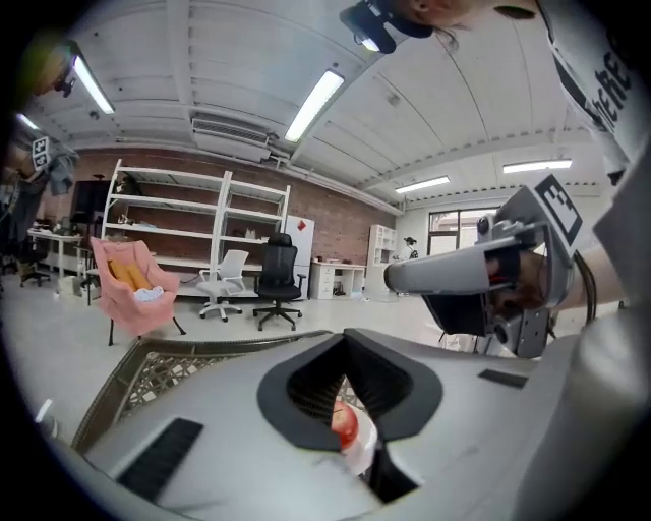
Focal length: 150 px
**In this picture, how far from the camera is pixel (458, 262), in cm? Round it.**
9 cm

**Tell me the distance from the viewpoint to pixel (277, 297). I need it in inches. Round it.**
56 in

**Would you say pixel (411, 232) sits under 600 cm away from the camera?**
yes

